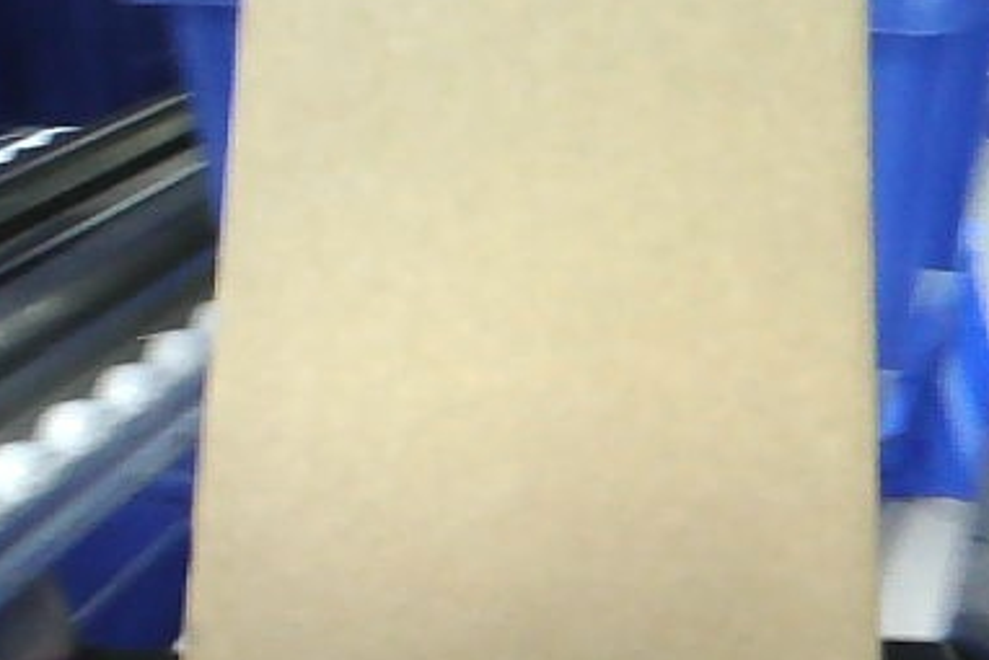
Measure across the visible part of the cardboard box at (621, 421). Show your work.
Actual size ≈ 4.6 cm
Opposite edges: (205, 421), (876, 421)
Size in the image = 876 − 205 = 671 px
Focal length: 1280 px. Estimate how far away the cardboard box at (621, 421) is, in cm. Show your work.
Depth = focal length × actual size ÷ size in the image = 1280 × 4.6 ÷ 671 = 8.8 cm
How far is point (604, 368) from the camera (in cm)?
8.7
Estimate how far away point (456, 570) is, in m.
0.09
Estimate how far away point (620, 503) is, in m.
0.09
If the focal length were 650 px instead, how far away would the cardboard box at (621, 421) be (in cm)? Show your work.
Depth = focal length × actual size ÷ size in the image = 650 × 4.6 ÷ 671 = 4.5 cm
